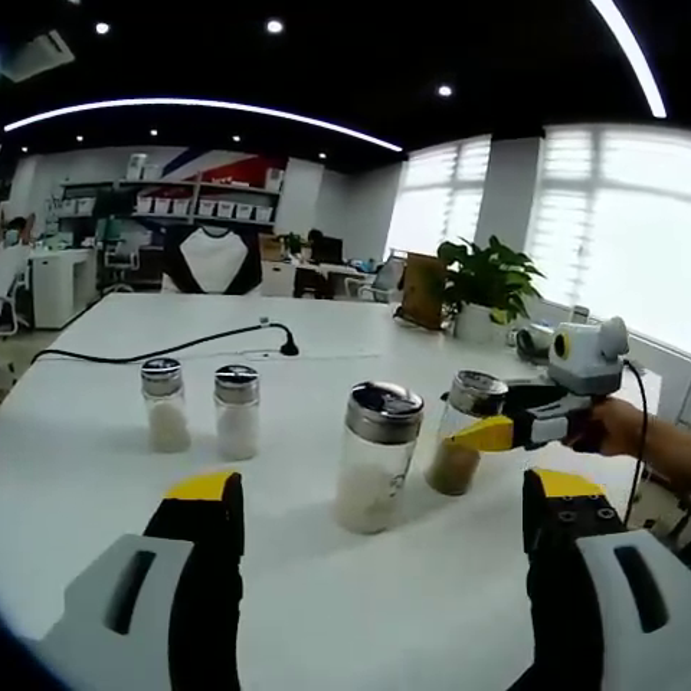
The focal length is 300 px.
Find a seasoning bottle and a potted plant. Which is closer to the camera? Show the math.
Seasoning bottle: at (383, 416), depth ~ 18.5 cm
Potted plant: at (488, 281), depth ~ 90.5 cm
Comparison: 18.5 < 90.5
Closer: seasoning bottle
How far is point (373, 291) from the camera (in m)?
2.839
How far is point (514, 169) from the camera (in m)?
2.404
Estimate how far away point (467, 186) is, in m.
3.026
